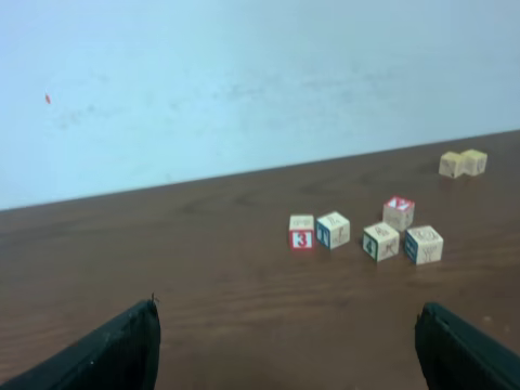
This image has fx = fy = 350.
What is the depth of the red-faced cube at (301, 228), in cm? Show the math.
True span ≈ 4.3 cm
Opposite edges: (301, 215), (301, 249)
Apparent span = 249 - 215 = 34 px
Distance = focal length * true span / apparent span = 350 * 4.3 / 34 = 44.3 cm
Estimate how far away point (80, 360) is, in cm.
6.3
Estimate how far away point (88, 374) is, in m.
0.064
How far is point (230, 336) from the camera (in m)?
0.329
